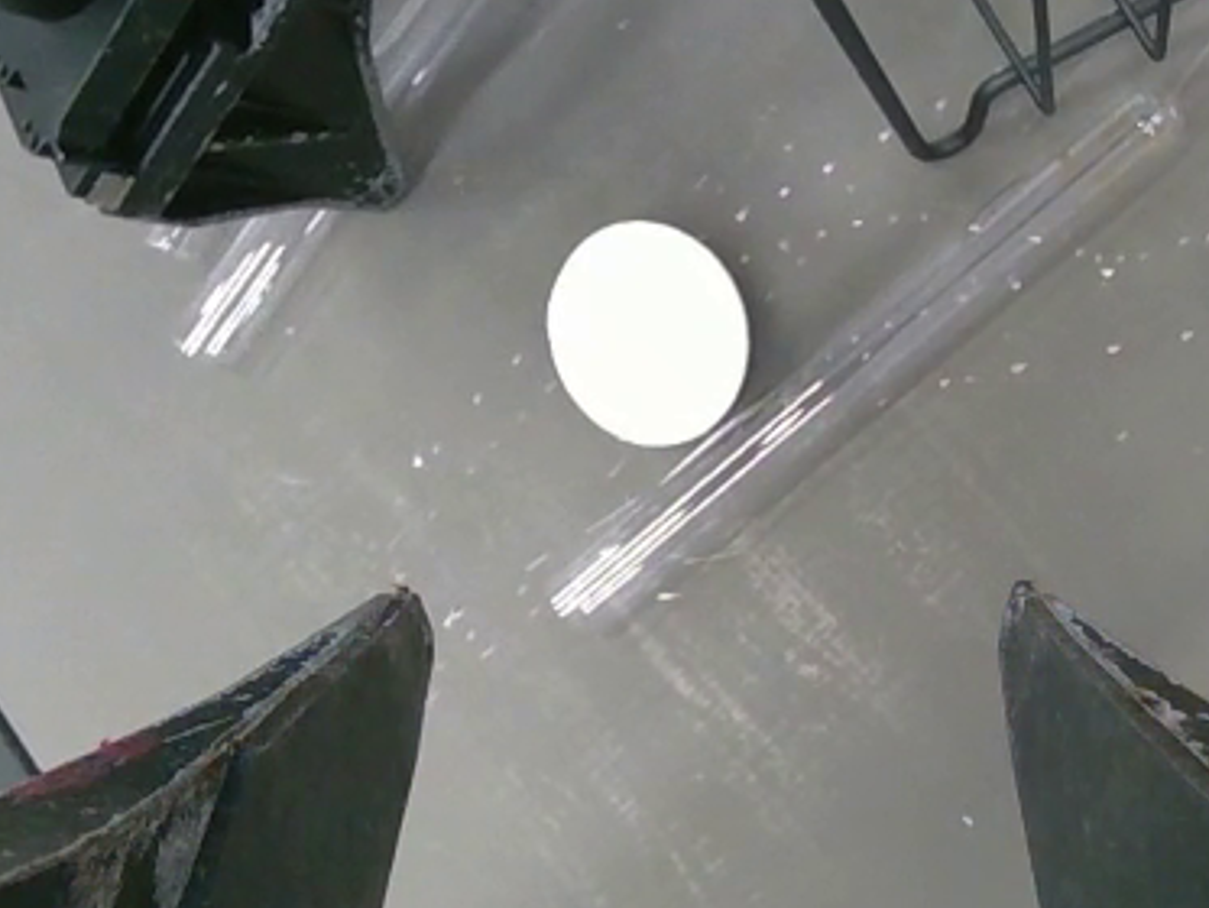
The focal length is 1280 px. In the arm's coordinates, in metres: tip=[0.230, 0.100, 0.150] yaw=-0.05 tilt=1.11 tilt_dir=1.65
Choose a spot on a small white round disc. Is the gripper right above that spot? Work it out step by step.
Small white round disc: at (649, 332)
Going straight down, the gripper lands at: (878, 678)
Error right in the image ≈ -0.050 m
Error up in the image ≈ 0.080 m
Image right, in the arm's axes = (cos(yaw), sin(yaw)) = (cos(-0.05), sin(-0.05)) = (0.999, -0.050)
Image up, in the arm's axes = (-sin(yaw), cos(yaw)) = (0.050, 0.999)
Move = error right · image right + error up · image up = -0.050 · (0.999, -0.050) + 0.080 · (0.050, 0.999) = (-0.046, 0.082) m
Target = tip + move = (0.230, 0.100) + (-0.046, 0.082) = (0.184, 0.182) m
Distance to move = √((-0.046)² + 0.082²) = 0.094 m
Lined up (within 0.02 m)? 0.094 ≥ 0.02, so no
